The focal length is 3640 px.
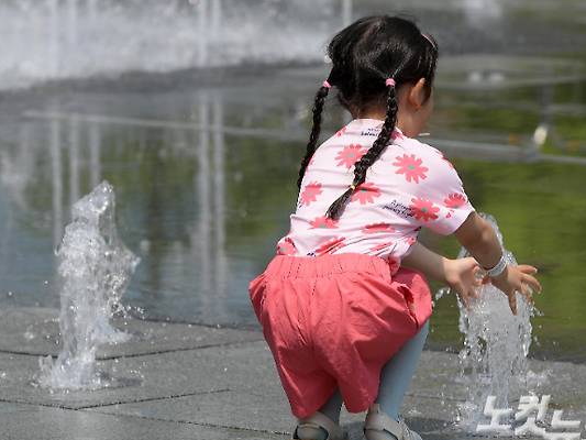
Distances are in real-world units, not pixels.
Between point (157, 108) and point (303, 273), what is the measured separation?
19.7 meters

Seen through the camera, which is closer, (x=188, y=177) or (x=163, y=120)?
(x=188, y=177)

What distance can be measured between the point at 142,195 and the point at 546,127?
19.9 ft

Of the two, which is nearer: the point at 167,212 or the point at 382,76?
the point at 382,76

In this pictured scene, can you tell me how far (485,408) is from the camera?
420 inches

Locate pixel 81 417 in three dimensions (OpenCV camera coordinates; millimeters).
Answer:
(-634, 593, 10918)

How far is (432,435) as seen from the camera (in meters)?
10.5

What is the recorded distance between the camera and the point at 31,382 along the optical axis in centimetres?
1197

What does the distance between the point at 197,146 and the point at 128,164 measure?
5.61 ft

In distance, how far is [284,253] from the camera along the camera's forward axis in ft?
32.9

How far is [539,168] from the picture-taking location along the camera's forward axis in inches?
876

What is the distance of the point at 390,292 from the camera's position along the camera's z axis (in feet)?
31.5

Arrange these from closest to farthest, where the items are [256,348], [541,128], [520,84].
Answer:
[256,348], [541,128], [520,84]

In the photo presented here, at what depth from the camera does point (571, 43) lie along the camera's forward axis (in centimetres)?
3949

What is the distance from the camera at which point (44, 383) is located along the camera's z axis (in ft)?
39.0

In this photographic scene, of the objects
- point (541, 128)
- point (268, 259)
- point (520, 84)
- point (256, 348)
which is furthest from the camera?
point (520, 84)

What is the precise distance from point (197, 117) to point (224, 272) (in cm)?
1179

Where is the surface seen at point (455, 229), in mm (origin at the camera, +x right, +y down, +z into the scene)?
(440, 25, 9831)

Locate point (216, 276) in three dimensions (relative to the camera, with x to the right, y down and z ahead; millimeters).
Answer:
(-341, 251, 16092)

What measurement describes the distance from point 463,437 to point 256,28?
109ft

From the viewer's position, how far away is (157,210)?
19.5 meters

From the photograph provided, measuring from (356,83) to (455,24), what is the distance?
35.3 m
